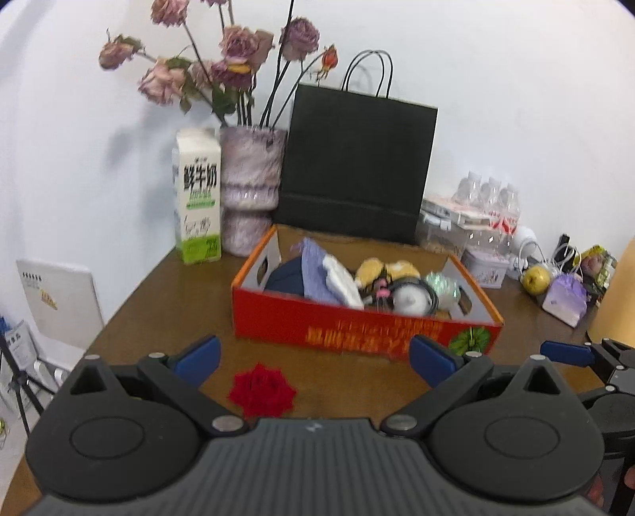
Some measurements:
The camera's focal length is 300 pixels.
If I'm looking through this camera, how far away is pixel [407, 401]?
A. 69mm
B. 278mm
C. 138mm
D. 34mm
B.
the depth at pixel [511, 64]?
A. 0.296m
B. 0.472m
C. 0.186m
B.
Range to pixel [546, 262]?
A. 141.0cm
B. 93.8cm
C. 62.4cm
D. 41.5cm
C.
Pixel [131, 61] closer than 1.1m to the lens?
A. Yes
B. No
A.
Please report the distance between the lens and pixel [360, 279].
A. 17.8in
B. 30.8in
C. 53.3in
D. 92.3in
A.
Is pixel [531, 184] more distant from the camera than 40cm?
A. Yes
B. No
A.
